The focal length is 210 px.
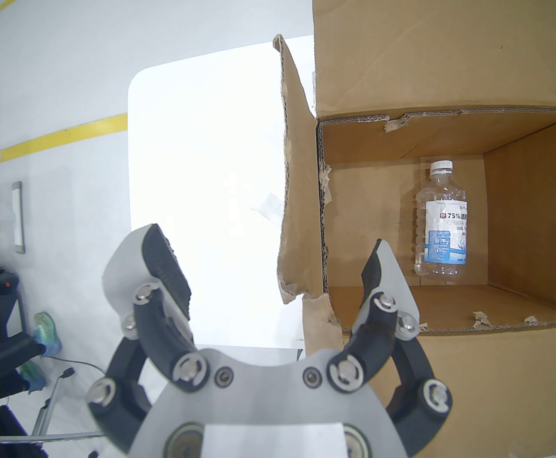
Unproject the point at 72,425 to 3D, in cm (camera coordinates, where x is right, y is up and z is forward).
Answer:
(-132.6, -130.7, 119.8)

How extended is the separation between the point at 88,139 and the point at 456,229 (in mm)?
1674

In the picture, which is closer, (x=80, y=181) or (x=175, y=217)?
(x=175, y=217)

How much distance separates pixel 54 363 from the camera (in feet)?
3.969

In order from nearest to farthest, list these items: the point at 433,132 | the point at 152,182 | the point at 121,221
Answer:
the point at 433,132, the point at 152,182, the point at 121,221

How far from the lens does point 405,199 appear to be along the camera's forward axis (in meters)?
0.353

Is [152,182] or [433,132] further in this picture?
[152,182]

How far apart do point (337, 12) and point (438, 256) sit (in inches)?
12.66

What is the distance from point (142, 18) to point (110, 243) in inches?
51.72

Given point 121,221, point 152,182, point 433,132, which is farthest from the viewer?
point 121,221

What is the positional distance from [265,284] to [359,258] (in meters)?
0.178

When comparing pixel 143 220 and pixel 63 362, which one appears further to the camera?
pixel 63 362

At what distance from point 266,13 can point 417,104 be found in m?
1.256

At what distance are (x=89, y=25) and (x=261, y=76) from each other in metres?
1.695

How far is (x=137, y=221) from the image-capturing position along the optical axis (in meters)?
0.437

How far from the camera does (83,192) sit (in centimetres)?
115.4

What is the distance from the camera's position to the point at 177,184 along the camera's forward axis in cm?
42.2

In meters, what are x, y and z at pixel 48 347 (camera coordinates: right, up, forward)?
(-1.343, -0.711, 1.130)

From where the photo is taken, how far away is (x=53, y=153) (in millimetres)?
1195

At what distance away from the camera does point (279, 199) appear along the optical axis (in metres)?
0.391

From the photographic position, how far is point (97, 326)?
1.146 m

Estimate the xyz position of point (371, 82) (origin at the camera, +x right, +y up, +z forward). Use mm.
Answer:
(100, 148, 200)

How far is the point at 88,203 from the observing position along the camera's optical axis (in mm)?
1147
